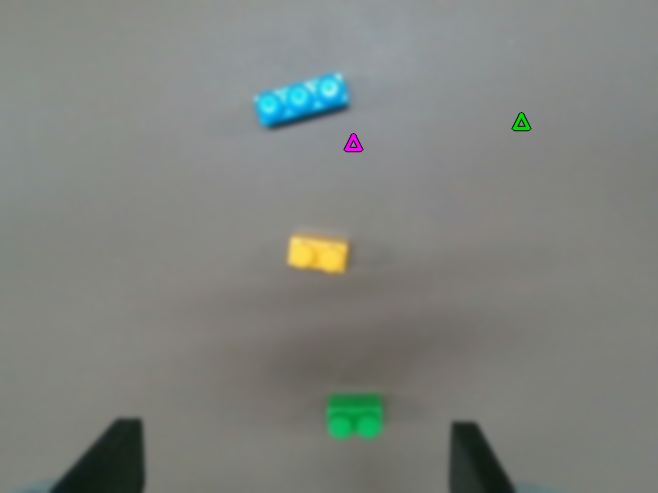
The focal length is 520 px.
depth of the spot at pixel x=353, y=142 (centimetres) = 57.8
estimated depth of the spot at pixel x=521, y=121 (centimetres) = 56.8
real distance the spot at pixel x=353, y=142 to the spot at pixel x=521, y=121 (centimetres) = 18.8
